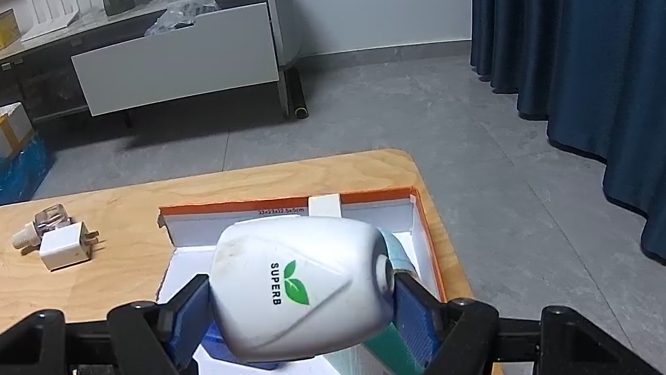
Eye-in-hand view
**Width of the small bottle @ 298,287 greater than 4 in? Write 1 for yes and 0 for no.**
0

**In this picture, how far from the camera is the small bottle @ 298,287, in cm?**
11.6

